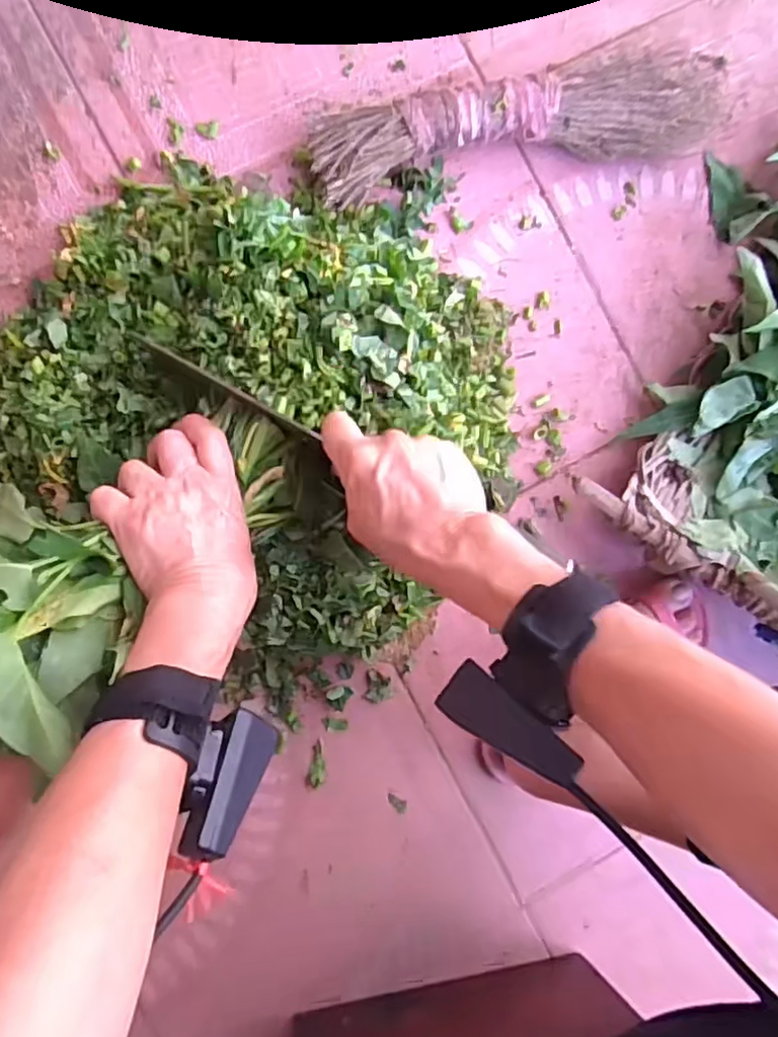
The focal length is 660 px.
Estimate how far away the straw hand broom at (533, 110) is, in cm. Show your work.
Edges: (306, 151), (726, 91)
True size ≈ 34.1 cm
Size in pixels = √((726 − 306)² + (151 − 91)²) = 424 px
Depth = focal length × true size / size in pixels = 660 × 34.1 / 424 = 53.1 cm
